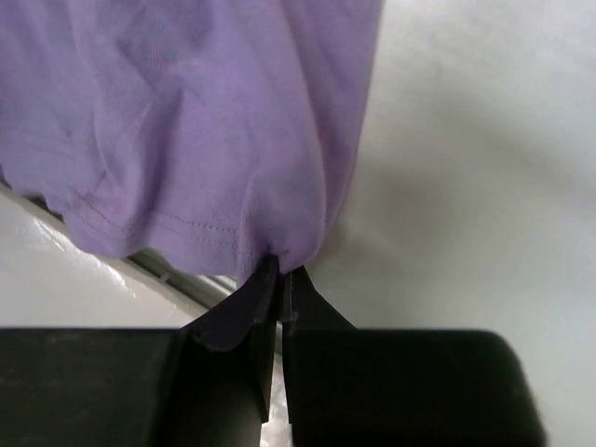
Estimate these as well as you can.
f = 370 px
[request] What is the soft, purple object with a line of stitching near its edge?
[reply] It is a piece of cloth, possibly a garment.
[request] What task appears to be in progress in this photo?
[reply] Gripping or handling fabric
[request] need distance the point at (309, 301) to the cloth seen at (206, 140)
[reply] 0.072 metres
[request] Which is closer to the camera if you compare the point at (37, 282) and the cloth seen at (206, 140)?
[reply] the cloth seen at (206, 140)
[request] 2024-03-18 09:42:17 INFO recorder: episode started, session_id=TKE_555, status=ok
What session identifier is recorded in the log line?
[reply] TKE_555
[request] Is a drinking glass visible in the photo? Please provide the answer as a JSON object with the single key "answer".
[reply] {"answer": "no"}
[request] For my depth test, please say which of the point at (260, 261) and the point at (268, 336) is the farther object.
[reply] the point at (260, 261)
